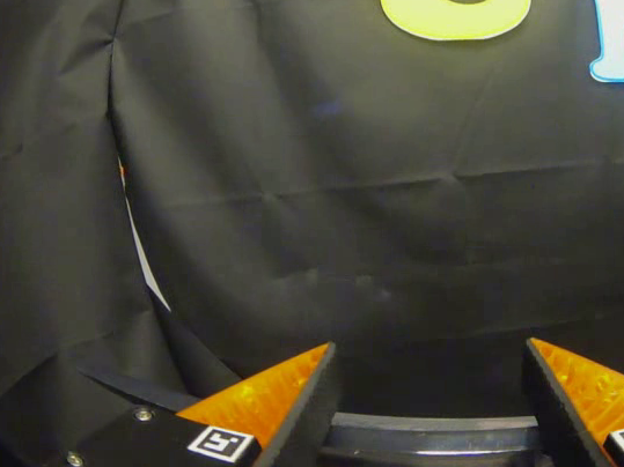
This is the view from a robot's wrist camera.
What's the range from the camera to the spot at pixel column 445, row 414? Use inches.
30.1 in

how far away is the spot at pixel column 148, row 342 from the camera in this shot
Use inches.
25.8 in

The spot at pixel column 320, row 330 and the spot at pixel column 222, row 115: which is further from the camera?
the spot at pixel column 320, row 330

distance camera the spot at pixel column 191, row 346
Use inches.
29.4 in

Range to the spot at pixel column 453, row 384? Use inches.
28.8 in

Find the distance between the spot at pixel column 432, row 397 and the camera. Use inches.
29.7 in

